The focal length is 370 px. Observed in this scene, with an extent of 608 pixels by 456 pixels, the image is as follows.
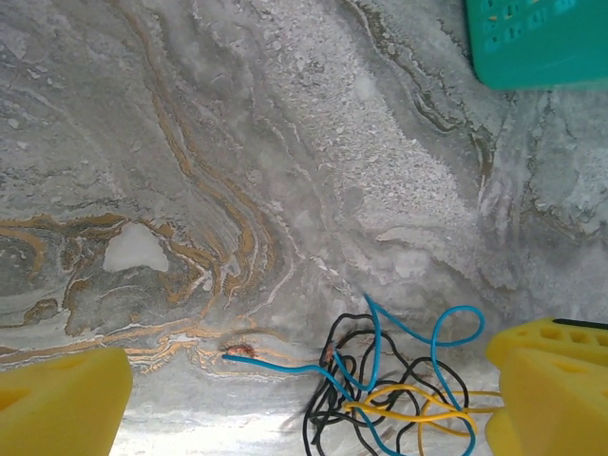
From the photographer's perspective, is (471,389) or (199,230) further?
(471,389)

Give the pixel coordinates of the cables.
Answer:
(389, 389)

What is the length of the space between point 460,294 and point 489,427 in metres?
0.081

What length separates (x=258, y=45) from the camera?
6.10 inches

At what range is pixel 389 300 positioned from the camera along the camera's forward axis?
0.622ft

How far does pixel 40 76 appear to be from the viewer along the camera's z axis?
0.119 m

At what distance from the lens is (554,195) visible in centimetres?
26.2

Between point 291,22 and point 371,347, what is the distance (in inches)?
6.12

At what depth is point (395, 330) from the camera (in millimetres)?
192

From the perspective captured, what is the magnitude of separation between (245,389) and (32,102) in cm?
12.8

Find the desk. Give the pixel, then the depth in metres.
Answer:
[286, 142], 0.162 metres

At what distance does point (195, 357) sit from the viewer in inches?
5.64

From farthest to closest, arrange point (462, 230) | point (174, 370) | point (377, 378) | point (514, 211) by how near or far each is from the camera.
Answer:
point (514, 211)
point (462, 230)
point (377, 378)
point (174, 370)

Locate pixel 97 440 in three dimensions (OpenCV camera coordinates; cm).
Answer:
(-4.7, 4.7, 8.2)

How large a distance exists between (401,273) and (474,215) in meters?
0.065

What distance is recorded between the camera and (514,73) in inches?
7.69

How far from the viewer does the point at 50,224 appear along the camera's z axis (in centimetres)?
12.1

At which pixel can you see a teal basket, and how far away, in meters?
(537,39), 0.175 meters

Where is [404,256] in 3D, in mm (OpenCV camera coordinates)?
(50, 14, 194)

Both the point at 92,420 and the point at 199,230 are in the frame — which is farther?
the point at 199,230
